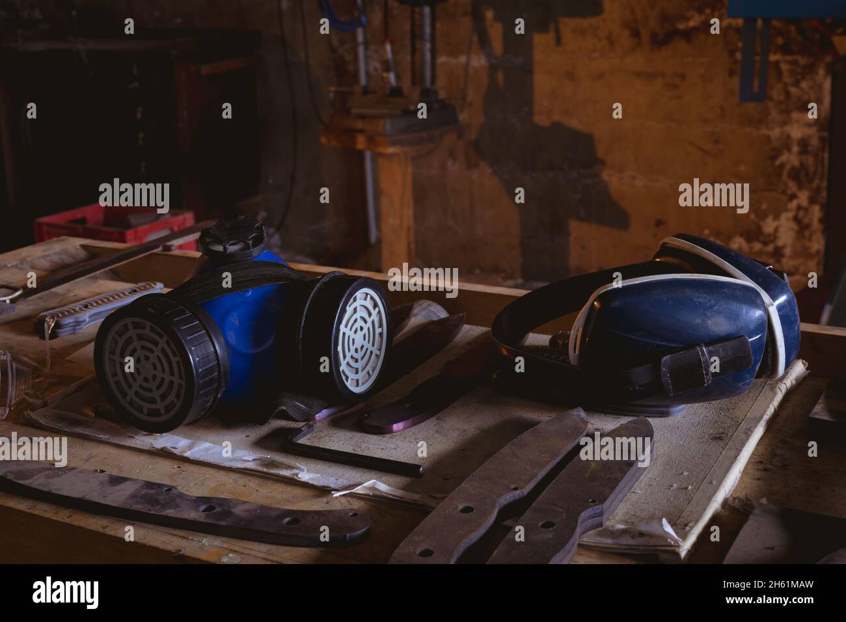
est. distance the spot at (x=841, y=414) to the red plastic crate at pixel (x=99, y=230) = 1.08m
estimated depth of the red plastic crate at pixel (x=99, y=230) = 1.94m
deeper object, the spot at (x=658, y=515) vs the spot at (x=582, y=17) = the spot at (x=582, y=17)
